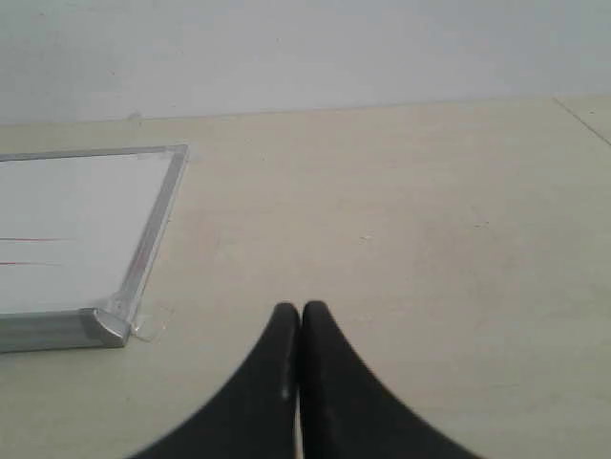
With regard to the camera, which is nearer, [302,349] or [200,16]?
[302,349]

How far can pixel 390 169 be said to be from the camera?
51.2cm

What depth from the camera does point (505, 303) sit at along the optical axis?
345mm

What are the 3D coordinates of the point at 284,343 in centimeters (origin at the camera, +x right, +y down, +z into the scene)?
(-0.4, 2.6, 9.3)

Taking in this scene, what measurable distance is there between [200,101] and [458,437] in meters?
0.549

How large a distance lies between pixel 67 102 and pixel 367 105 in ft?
1.381

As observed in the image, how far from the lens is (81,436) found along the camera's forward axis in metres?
0.277

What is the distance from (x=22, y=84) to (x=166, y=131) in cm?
21.1

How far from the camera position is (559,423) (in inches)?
10.59

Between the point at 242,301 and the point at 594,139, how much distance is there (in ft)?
1.460

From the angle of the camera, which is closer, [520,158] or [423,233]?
[423,233]

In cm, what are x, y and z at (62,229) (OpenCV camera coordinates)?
(-22.2, 1.8, 43.6)

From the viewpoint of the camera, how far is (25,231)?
1.431 feet

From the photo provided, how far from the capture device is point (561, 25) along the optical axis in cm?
61.0

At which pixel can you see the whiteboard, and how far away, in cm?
(77, 230), 43.2 cm

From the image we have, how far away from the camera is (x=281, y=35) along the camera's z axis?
615mm

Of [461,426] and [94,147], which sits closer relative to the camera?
[461,426]

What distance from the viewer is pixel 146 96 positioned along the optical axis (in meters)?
0.661
